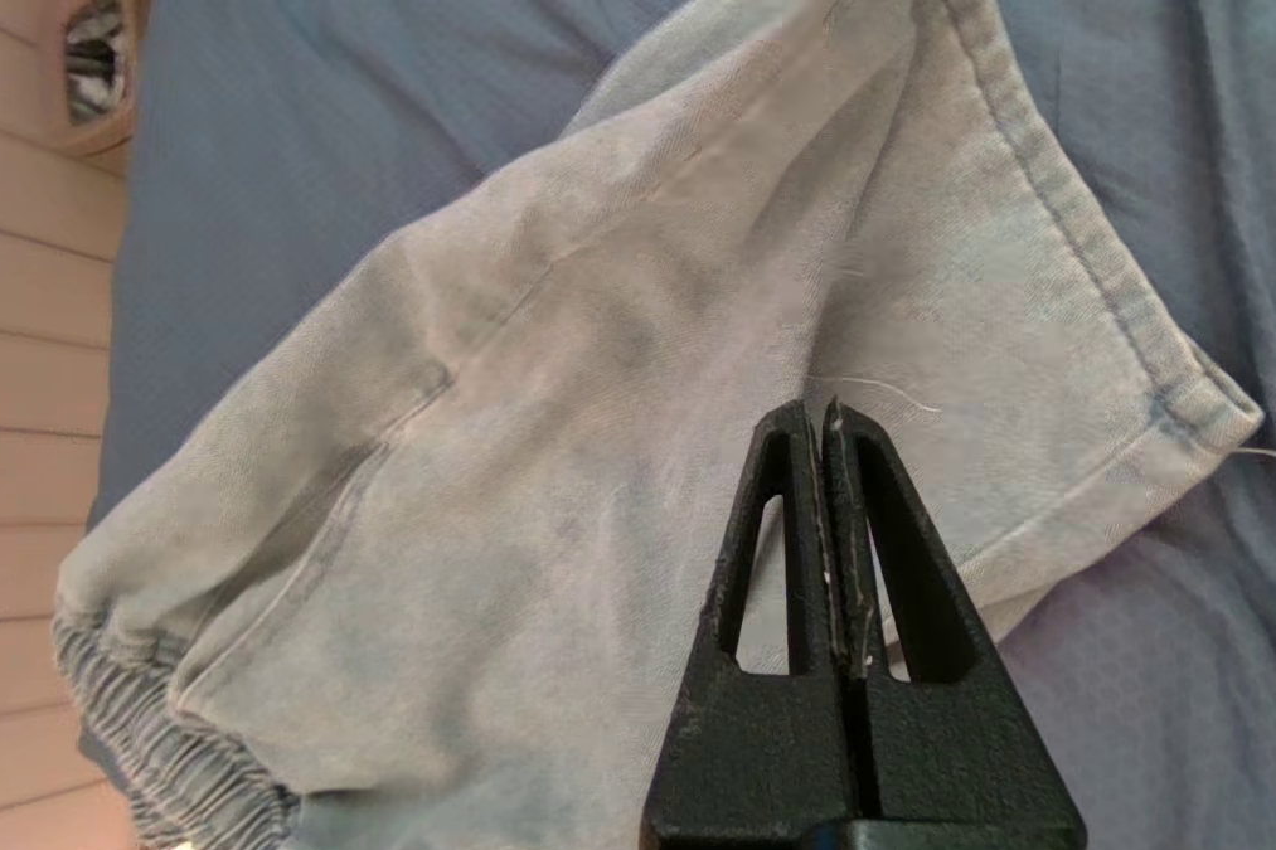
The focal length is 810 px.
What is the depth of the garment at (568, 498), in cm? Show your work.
Real span ≈ 47.6 cm
Edges: (131, 784), (1071, 171)
Span in the image = √((1071 − 131)² + (784 − 171)²) = 1122 px
Distance = focal length × real span / span in the image = 810 × 47.6 / 1122 = 34.4 cm
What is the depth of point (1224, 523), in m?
0.288
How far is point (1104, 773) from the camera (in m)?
0.292
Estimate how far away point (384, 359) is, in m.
0.375
